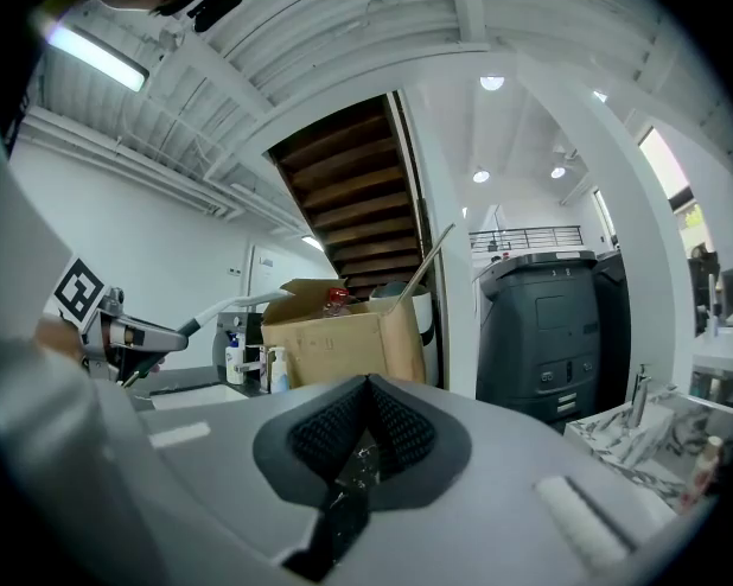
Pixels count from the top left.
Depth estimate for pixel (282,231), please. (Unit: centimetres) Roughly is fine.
286 centimetres
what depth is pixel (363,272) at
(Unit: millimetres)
2486 millimetres
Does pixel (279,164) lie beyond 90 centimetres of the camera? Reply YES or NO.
YES
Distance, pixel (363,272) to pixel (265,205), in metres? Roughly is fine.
1.64 metres
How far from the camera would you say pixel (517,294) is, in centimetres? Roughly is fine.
60 centimetres
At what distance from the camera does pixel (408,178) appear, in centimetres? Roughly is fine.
146 centimetres
